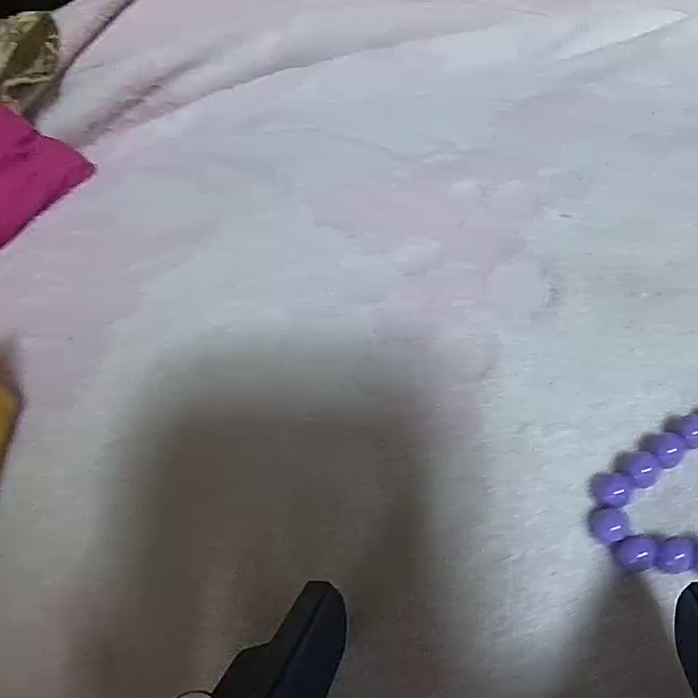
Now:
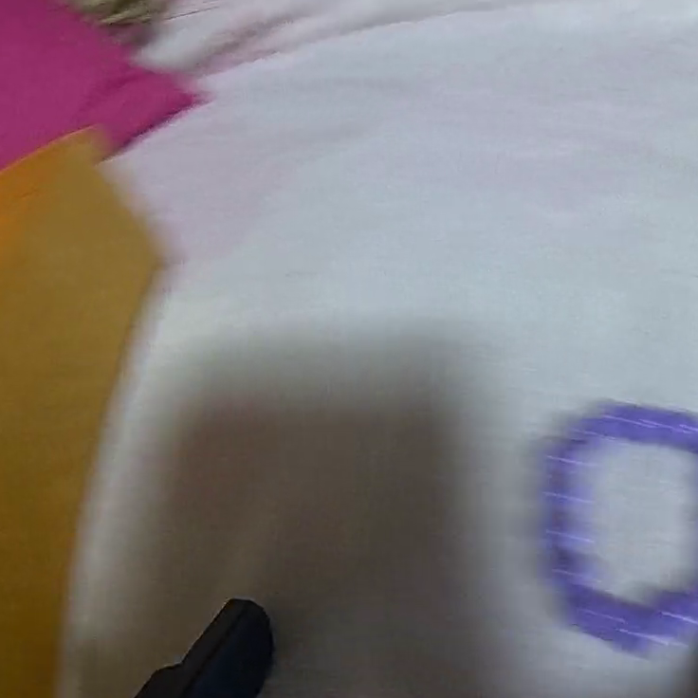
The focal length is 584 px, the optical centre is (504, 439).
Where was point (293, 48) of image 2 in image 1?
[192, 103]
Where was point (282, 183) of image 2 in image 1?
[138, 307]
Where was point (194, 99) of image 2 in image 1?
[90, 171]
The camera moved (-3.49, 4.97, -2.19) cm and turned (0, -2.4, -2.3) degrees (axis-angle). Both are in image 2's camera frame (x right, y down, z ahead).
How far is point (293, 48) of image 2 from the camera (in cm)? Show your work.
Match in image 1: (192, 103)
Lens distortion: too large to triangulate
Estimated depth ~ 33.3 cm
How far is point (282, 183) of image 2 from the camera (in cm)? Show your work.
Match in image 1: (138, 307)
Lens distortion: too large to triangulate
Estimated depth ~ 20.7 cm
